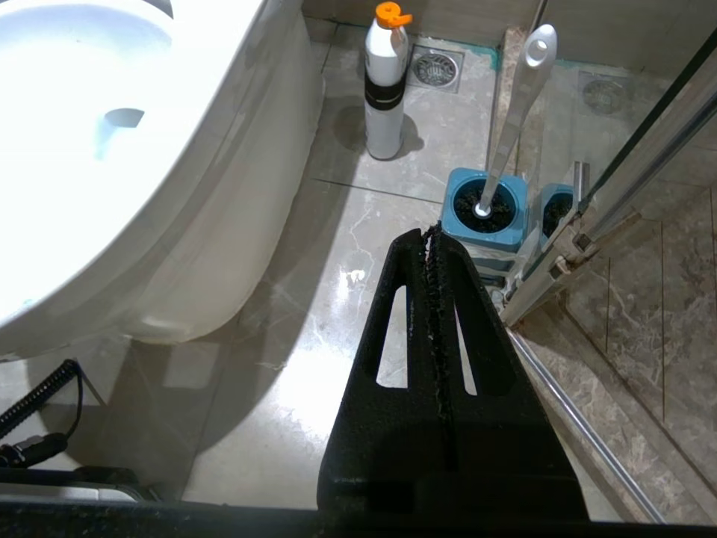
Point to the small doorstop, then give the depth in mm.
I don't see a small doorstop.
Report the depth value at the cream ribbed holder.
I can't see the cream ribbed holder here.
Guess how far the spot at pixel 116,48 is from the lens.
The depth is 547 millimeters.
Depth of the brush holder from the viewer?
Looks like 596 millimeters.
